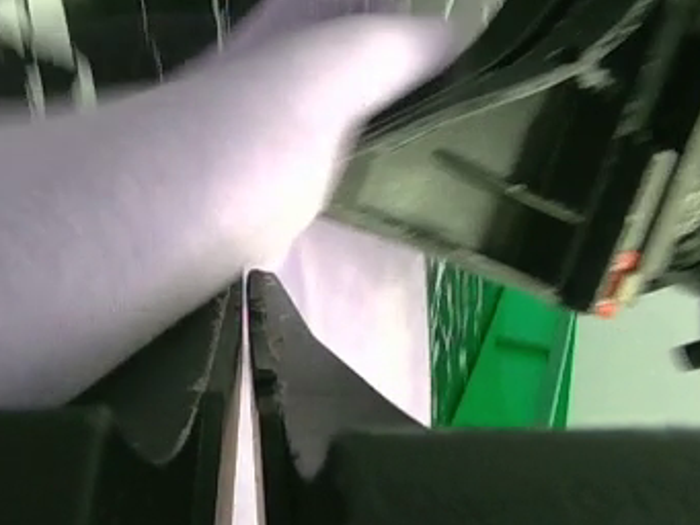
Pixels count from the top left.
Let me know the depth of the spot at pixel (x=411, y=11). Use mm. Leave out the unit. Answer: 337
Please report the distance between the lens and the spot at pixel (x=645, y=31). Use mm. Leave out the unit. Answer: 227
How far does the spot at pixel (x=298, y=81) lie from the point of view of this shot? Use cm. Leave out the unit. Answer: 16.7
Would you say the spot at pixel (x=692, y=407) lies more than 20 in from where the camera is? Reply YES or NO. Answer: YES.
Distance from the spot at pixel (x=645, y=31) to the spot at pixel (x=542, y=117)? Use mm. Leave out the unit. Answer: 37
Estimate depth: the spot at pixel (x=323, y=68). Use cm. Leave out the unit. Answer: 17.7
